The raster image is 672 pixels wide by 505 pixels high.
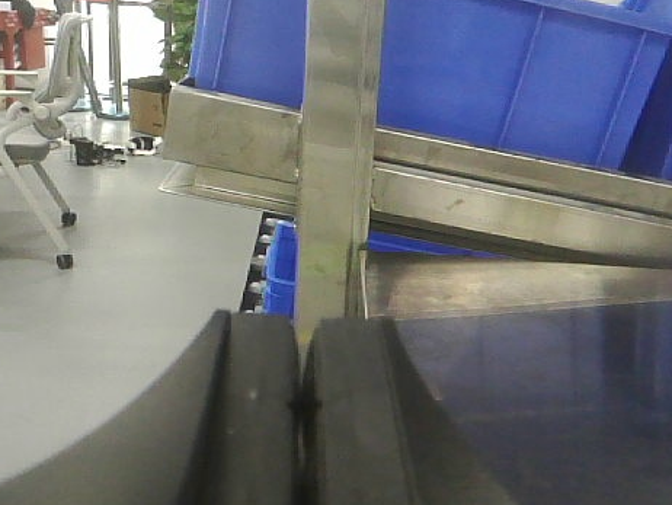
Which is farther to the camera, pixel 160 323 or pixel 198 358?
pixel 160 323

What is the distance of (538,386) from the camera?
433mm

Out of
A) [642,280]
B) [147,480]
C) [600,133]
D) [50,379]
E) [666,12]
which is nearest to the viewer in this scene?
[147,480]

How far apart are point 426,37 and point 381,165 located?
0.140 m

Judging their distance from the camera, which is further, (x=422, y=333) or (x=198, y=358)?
(x=422, y=333)

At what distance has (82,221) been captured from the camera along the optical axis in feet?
8.817

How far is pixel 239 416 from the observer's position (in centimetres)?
9.2

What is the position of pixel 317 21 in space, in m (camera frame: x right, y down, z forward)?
(-0.014, -0.188, 0.573)

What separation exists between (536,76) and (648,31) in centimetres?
10.7

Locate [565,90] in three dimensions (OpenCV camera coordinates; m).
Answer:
(0.224, -0.159, 0.714)

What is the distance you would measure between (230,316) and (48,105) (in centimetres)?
243.4

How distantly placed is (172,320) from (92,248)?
0.633 m

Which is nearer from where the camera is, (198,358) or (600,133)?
(198,358)

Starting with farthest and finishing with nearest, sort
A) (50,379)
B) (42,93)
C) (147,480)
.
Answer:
(42,93)
(50,379)
(147,480)

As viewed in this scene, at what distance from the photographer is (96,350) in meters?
1.817

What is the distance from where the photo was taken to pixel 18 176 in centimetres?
218.0

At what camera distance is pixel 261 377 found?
0.328ft

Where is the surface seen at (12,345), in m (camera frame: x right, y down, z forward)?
(-0.820, 0.236, 1.805)

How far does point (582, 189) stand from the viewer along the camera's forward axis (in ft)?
2.252

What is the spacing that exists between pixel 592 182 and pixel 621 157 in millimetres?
77

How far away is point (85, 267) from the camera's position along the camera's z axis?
230.0cm

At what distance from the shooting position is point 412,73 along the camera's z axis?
695mm

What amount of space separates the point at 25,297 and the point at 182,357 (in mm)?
2148
